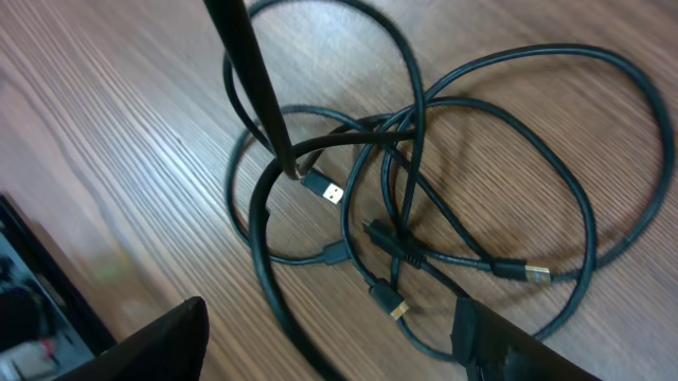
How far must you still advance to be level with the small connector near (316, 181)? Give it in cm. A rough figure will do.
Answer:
around 17 cm
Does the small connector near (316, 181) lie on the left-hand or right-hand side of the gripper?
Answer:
left
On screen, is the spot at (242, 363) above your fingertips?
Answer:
no
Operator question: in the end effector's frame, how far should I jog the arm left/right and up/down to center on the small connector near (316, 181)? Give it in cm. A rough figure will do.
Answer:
left by 2 cm, down by 3 cm
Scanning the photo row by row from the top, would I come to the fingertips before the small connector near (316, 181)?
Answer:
no
